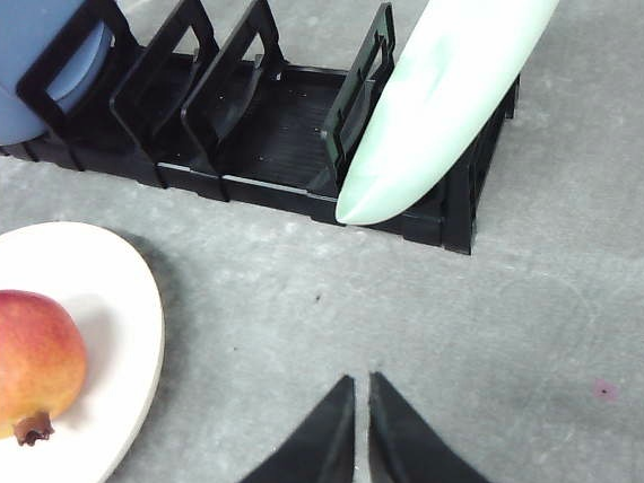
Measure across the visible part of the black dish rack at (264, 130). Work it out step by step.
Real size ~ 22.3 cm
Opposite edges: (46, 47), (370, 116)
Size in the image = sqrt((370 - 46)**2 + (116 - 47)**2) = 331 px
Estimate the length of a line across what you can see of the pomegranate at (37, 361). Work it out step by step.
Real size ~ 7.5 cm
Opposite edges: (37, 293), (39, 438)
Size in the image = sqrt((39 - 37)**2 + (438 - 293)**2) = 145 px
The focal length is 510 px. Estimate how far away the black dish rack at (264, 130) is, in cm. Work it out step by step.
Depth = focal length * real size / size in the image = 510 * 22.3 / 331 = 34.4 cm
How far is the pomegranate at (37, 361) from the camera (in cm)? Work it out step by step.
Depth = focal length * real size / size in the image = 510 * 7.5 / 145 = 26.4 cm
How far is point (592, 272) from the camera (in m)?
0.274
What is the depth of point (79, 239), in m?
0.330
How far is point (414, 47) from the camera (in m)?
0.314
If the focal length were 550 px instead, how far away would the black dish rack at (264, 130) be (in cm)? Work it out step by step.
Depth = focal length * real size / size in the image = 550 * 22.3 / 331 = 37.1 cm
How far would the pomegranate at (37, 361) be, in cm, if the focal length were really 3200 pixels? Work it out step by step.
Depth = focal length * real size / size in the image = 3200 * 7.5 / 145 = 165.5 cm
